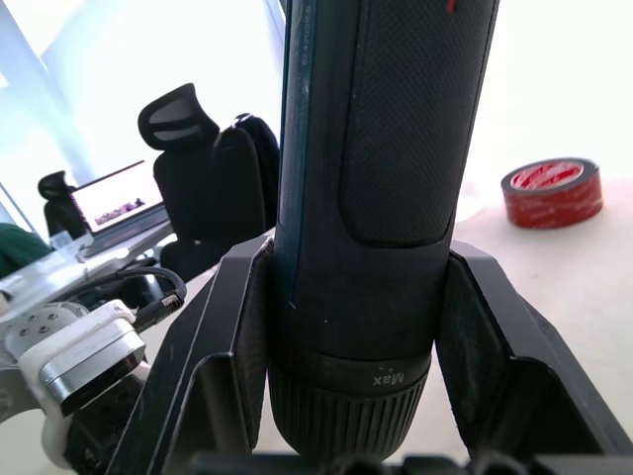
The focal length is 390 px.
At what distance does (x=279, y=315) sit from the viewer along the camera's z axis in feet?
0.264

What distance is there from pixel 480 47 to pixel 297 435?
0.087 meters

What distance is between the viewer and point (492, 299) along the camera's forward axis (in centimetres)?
6.6

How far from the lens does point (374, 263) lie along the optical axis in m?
0.070

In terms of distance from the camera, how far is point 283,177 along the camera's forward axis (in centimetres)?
7.5

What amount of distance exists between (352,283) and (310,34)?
0.043m

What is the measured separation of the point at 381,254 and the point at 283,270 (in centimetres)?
2.0

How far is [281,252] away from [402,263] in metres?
0.024

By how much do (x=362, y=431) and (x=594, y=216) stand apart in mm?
449

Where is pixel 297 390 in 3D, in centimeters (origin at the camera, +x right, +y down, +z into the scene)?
(-0.4, 3.3, 8.3)

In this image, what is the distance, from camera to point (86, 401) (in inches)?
7.35

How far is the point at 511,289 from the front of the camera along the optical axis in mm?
69

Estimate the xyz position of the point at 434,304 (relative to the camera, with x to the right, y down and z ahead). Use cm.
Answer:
(2.4, 1.4, 7.8)

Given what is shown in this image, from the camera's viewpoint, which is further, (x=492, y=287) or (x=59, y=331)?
(x=59, y=331)

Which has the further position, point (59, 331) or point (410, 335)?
point (59, 331)

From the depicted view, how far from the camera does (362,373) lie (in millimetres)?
77

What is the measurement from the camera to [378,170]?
0.065 metres

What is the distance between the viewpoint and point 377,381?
3.08 inches

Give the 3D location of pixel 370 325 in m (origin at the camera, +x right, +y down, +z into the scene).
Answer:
(0.010, 0.017, 0.074)

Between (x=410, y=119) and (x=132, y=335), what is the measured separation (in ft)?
0.623
